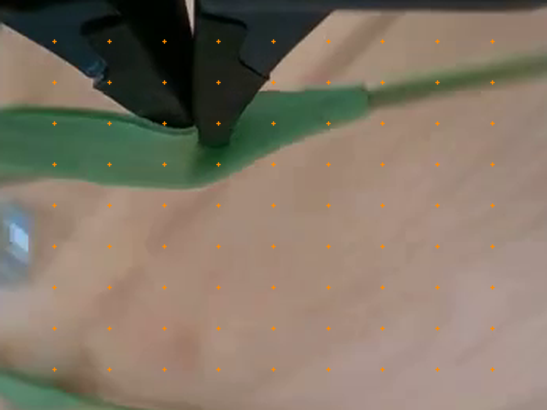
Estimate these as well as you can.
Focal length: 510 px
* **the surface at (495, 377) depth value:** 181 millimeters
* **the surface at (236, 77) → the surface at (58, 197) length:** 294 millimeters
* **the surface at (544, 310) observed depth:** 173 millimeters
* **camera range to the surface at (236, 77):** 73 millimeters
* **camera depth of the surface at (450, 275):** 191 millimeters
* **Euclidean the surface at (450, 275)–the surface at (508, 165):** 44 millimeters
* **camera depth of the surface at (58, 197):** 332 millimeters
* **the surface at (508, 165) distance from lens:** 181 millimeters
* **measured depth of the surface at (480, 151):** 186 millimeters
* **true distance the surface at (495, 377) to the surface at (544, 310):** 29 millimeters
